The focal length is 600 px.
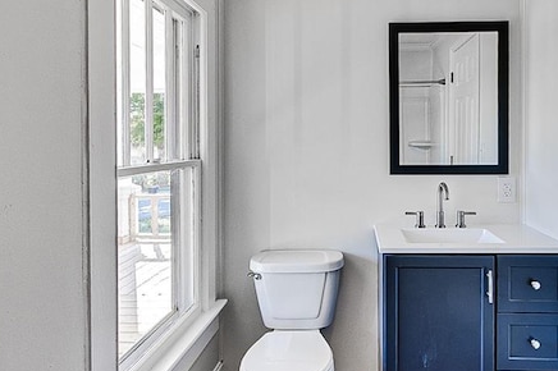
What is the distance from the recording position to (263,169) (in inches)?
123

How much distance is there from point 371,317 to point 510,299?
34.0 inches

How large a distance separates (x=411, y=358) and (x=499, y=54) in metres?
1.58

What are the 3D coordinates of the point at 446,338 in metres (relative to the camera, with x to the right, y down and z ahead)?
(0.68, 0.62, 2.41)

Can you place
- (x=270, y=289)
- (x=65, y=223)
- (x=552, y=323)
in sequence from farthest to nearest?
(x=270, y=289), (x=552, y=323), (x=65, y=223)

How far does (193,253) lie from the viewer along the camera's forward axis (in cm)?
277

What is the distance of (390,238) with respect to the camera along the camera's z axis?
2.63 m

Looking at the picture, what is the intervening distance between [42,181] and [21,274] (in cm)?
22

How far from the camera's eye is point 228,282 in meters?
3.15

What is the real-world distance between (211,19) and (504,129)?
1541 millimetres

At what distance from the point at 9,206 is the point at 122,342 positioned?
883 millimetres

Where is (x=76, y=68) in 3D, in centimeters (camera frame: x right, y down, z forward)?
(-50, -29, 152)

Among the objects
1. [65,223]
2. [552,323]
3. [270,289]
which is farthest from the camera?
[270,289]

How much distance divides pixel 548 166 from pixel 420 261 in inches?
30.1

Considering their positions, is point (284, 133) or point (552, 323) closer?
point (552, 323)

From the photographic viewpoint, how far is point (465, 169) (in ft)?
9.90

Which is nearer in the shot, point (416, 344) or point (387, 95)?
point (416, 344)

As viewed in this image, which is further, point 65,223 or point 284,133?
point 284,133

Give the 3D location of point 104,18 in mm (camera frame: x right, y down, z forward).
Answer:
(-474, -453, 1669)

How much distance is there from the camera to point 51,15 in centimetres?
140

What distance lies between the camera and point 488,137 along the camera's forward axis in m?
3.02

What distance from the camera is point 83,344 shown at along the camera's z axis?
1525 millimetres

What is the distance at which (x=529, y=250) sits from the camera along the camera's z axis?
235cm
